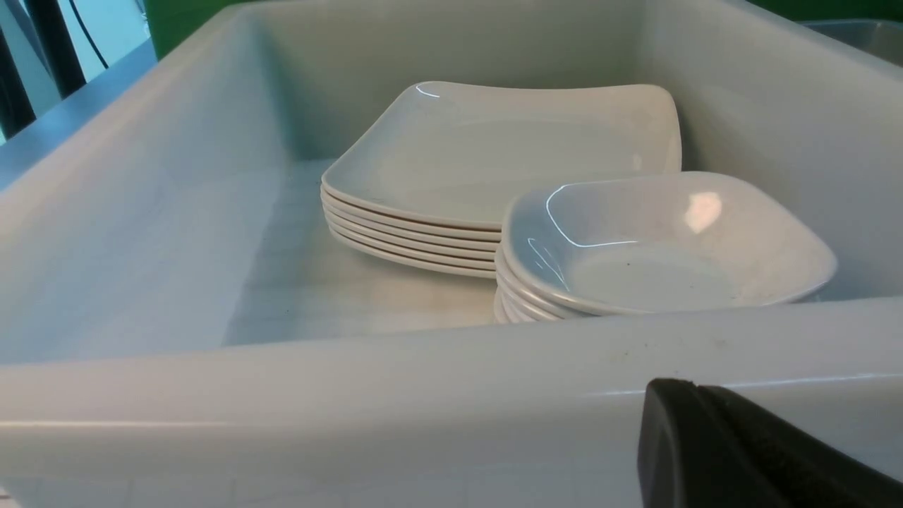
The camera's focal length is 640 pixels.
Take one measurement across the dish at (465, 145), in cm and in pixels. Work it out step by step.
Real size ≈ 23.9 cm
Edges: (342, 154), (681, 159)
Apparent size = √((681 - 342)² + (159 - 154)²) = 339 px
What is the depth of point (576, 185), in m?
0.31
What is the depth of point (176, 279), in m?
0.34
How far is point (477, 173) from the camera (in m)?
0.47
